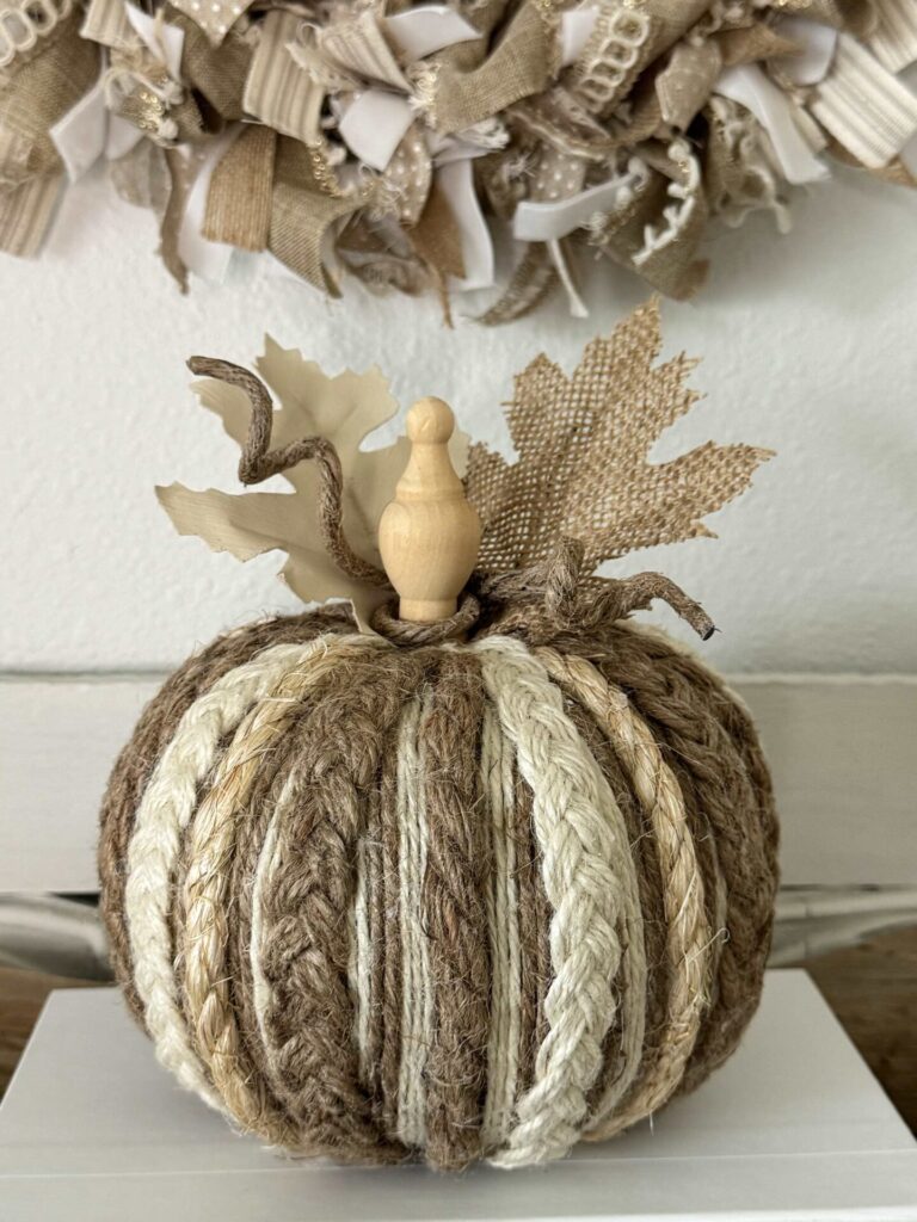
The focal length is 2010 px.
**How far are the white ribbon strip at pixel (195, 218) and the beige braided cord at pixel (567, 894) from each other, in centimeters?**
25.1cm

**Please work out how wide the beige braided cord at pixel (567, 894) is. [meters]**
0.018m

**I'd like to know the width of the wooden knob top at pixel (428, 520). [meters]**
0.025m

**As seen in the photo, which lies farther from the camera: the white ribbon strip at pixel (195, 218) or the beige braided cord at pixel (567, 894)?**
The white ribbon strip

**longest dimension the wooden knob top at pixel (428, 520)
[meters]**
0.056m

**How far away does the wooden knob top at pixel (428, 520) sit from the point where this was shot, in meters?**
0.504m

